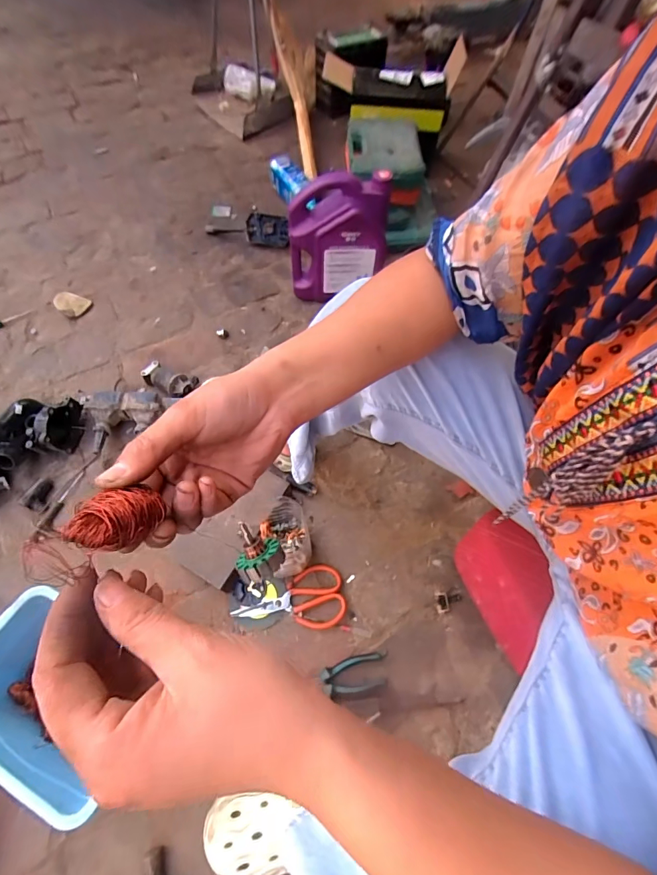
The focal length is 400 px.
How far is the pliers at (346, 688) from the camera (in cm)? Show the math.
Edge pixels: (321, 671), (381, 660)
True span parallel to the image plane ≈ 10.4 cm
Apparent span = √((381 - 321)² + (671 - 660)²) = 61 px
Depth = focal length · true span / apparent span = 400 · 10.4 / 61 = 68.2 cm
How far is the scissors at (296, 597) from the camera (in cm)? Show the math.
Edge pixels: (237, 589), (347, 604)
True span parallel to the image plane ≈ 20.2 cm
Apparent span = √((347 - 237)² + (604 - 589)²) = 111 px
Depth = focal length · true span / apparent span = 400 · 20.2 / 111 = 72.8 cm
